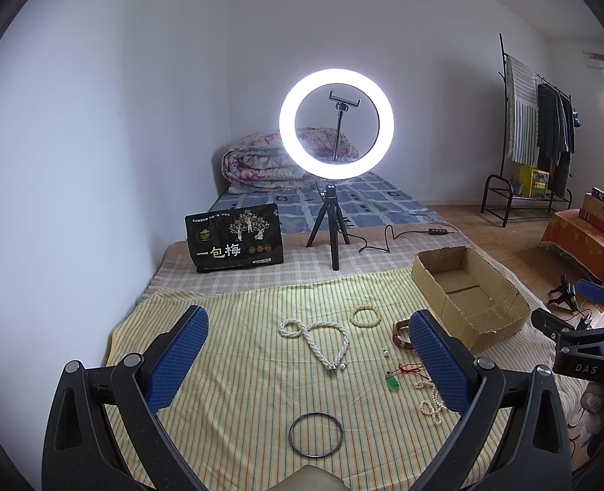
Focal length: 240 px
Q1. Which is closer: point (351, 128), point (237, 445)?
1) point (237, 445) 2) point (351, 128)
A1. 1

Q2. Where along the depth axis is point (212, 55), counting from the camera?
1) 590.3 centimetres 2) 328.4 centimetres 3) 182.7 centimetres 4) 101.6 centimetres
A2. 4

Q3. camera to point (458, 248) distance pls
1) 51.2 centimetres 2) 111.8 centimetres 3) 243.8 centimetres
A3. 1

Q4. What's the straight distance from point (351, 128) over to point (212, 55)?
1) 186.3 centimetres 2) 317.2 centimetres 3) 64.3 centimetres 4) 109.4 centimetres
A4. 4

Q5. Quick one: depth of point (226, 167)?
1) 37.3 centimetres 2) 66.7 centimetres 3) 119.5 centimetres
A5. 3

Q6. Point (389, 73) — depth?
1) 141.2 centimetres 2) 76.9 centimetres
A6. 1

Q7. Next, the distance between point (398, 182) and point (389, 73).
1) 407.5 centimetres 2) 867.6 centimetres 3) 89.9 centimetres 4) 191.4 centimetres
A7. 3

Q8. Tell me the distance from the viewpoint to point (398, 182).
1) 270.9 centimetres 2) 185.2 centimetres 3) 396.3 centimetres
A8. 2

